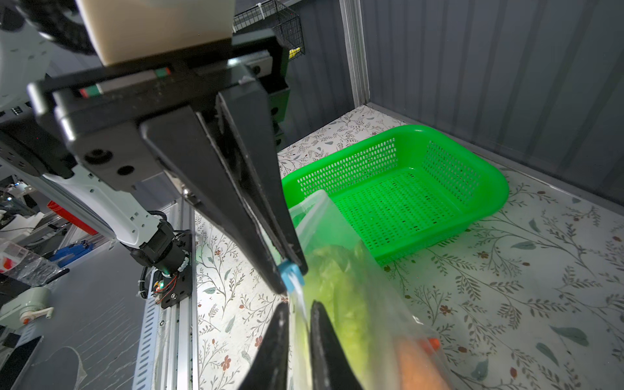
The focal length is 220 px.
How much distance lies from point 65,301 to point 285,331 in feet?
2.881

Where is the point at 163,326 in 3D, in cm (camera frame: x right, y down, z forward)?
(-28.9, 26.9, 46.1)

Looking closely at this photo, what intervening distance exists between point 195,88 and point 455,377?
40.2 cm

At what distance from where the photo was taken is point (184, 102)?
0.083m

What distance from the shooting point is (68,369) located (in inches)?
18.23

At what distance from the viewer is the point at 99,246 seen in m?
0.746

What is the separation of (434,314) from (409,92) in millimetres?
581

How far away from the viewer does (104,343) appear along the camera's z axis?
0.479 meters

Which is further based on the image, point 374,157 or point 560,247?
point 374,157

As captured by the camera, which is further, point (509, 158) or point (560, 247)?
point (509, 158)

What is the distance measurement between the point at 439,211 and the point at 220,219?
463mm

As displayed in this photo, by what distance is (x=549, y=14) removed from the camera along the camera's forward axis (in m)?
0.339

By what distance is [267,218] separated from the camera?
9.9 centimetres

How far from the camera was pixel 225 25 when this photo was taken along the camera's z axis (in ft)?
0.293

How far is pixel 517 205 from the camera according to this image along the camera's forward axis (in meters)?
0.396

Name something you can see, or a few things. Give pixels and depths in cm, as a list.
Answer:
- bright green perforated plastic basket (405,202): 47.3 cm

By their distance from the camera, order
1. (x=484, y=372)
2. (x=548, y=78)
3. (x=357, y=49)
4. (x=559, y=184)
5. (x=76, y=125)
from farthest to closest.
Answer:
(x=357, y=49) > (x=559, y=184) > (x=548, y=78) > (x=484, y=372) > (x=76, y=125)

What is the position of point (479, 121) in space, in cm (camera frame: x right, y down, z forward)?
(42.1, -15.2, 51.3)
